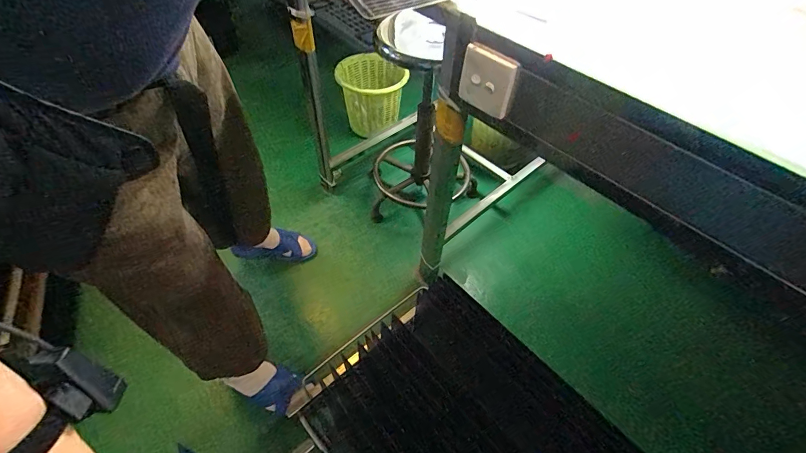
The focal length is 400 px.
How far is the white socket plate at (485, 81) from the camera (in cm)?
60.3
